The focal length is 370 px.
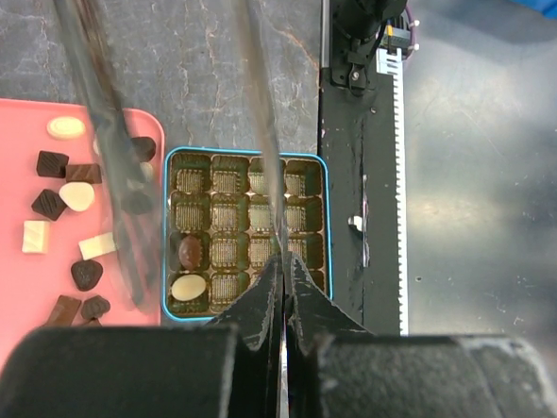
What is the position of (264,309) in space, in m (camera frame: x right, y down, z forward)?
(-0.003, 0.024, 0.088)

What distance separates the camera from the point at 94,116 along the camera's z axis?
1.406ft

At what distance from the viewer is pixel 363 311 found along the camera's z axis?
47.8 centimetres

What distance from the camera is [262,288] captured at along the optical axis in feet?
0.338

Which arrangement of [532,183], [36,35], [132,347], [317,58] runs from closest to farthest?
[132,347] → [36,35] → [317,58] → [532,183]

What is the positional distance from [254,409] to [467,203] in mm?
571

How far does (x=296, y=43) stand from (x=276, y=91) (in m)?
0.082

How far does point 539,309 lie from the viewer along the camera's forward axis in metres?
0.547

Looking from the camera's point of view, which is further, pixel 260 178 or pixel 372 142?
pixel 372 142

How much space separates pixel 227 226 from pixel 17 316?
0.235 m

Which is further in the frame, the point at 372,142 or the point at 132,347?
the point at 372,142

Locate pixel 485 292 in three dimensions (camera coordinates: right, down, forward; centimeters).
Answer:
(30.5, 12.3, 53.0)

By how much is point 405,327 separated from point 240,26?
464 mm

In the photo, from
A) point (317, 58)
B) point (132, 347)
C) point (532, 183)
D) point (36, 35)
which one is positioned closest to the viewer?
point (132, 347)

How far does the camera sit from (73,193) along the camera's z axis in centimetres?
40.0

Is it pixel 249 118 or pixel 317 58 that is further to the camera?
pixel 317 58

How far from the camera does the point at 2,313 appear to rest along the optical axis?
14.94 inches

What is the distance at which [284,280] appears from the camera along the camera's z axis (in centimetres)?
11.0

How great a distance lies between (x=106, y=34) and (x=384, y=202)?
414 millimetres

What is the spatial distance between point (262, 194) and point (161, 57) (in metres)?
0.215

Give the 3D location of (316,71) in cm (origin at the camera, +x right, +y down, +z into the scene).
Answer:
(5.4, -19.4, 52.0)

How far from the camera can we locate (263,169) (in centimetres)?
45.5

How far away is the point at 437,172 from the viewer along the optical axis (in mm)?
542
